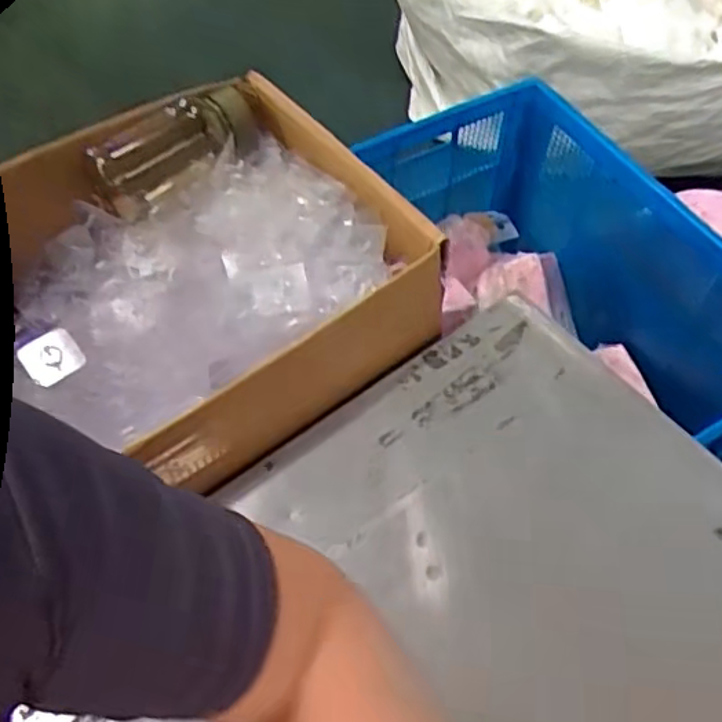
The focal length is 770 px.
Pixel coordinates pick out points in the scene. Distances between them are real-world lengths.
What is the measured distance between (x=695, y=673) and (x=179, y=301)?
0.61m

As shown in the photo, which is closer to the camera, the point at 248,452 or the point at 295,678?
the point at 295,678

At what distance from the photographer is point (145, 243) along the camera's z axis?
900 millimetres

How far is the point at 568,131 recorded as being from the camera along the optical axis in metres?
1.60

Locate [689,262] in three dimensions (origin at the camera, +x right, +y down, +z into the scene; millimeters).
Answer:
(633, -190, 1481)

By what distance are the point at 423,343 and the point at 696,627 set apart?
1.204 feet

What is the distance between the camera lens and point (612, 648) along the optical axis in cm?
66.0

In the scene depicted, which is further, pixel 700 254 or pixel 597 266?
pixel 597 266

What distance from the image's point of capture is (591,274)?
1.76 m

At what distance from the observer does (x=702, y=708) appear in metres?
0.64

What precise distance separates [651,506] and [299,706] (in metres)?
0.42

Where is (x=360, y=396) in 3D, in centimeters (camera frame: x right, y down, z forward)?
(-0.1, 3.6, 79.2)

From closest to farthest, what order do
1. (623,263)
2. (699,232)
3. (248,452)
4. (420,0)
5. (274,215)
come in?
1. (248,452)
2. (274,215)
3. (699,232)
4. (623,263)
5. (420,0)

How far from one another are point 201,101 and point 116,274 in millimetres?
226

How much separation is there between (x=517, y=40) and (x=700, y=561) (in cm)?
160.5

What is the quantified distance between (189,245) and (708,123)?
1611 mm

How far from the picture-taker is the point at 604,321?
5.912 ft

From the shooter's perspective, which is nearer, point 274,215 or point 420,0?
point 274,215

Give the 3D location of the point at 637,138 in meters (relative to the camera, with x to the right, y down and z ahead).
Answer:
(0.725, -0.584, 2.015)

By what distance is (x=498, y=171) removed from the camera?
1.71 m

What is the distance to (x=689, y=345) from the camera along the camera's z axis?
159.7 cm

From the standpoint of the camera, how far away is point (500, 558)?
0.67 metres

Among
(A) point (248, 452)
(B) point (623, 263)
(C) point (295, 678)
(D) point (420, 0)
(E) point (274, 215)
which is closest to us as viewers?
(C) point (295, 678)
